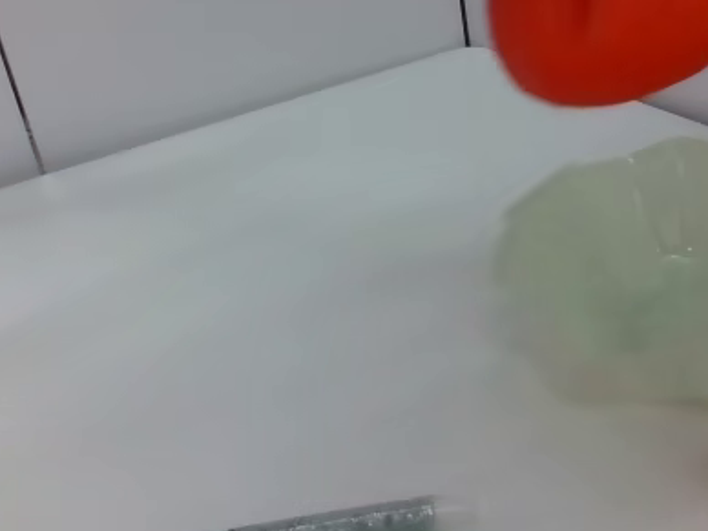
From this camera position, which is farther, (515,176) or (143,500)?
(515,176)

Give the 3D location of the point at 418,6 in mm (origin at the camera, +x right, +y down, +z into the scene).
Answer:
(59, -234, 994)

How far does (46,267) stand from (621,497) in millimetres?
439

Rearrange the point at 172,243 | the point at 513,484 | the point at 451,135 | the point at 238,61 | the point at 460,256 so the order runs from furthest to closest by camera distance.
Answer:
the point at 238,61, the point at 451,135, the point at 172,243, the point at 460,256, the point at 513,484

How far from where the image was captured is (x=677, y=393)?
19.57 inches

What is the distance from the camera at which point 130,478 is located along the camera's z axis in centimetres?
51.4

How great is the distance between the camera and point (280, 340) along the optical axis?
60.4cm

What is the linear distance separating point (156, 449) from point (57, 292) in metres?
0.206

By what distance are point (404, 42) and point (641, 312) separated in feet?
1.684

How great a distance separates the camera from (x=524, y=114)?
844mm

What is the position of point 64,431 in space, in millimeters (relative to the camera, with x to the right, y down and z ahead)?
(-145, 83, 560)

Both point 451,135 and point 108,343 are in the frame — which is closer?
point 108,343

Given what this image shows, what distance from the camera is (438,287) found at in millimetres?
627

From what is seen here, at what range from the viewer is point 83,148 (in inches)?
36.24

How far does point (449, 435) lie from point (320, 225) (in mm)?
258

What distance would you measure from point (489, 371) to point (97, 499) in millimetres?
194

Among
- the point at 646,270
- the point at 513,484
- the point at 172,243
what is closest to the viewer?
the point at 513,484

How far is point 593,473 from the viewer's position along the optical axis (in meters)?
0.463

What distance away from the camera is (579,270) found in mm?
572

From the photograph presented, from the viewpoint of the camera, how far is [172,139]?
3.034 feet

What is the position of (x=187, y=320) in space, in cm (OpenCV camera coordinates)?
(-9.7, 3.2, 64.1)

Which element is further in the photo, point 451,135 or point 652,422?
point 451,135

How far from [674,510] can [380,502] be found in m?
0.119
